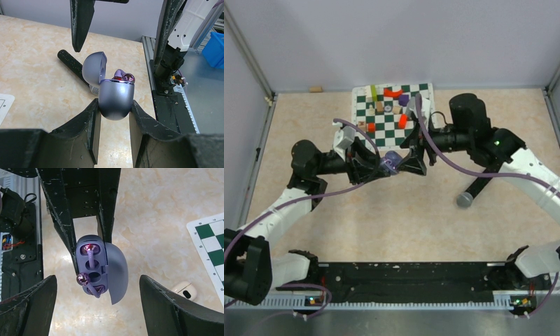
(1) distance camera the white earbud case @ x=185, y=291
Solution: 40.0 centimetres
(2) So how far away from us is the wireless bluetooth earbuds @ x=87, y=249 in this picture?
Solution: 15.8 centimetres
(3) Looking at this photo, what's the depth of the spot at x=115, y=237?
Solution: 49.5 centimetres
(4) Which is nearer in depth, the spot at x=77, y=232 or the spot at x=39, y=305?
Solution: The spot at x=39, y=305
